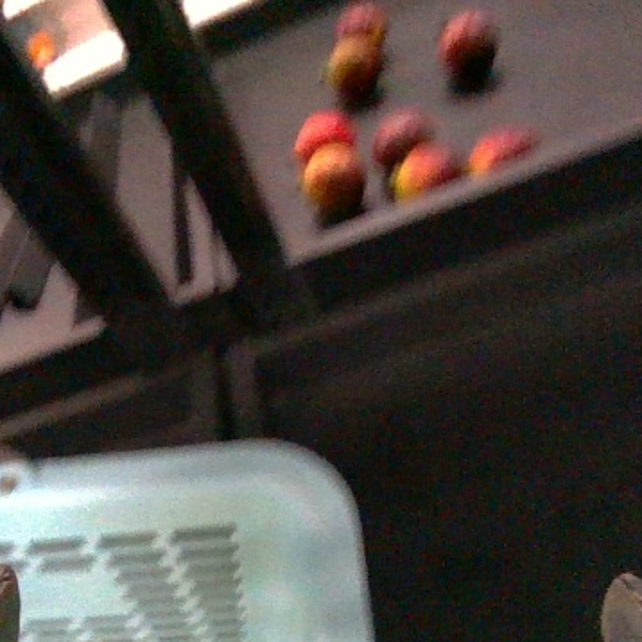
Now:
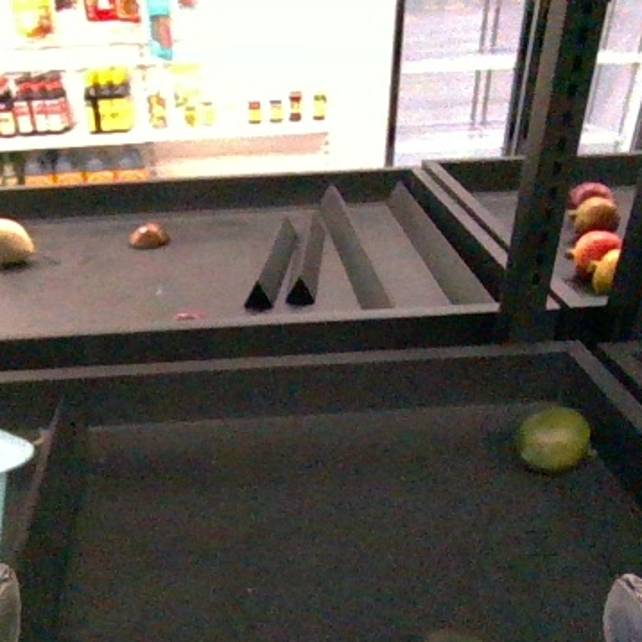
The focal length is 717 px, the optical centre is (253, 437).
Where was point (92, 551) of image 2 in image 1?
hidden
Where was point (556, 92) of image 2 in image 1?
out of view
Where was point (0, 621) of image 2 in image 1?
on the gripper
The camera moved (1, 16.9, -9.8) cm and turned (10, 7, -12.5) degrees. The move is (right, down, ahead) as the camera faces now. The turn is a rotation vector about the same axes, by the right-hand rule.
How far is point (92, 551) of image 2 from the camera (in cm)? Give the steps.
Match in image 1: hidden, so can't triangulate
Estimated depth ≈ 71.1 cm
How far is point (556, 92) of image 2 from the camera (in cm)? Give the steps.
Match in image 1: out of view, so can't triangulate
Estimated depth ≈ 76.1 cm
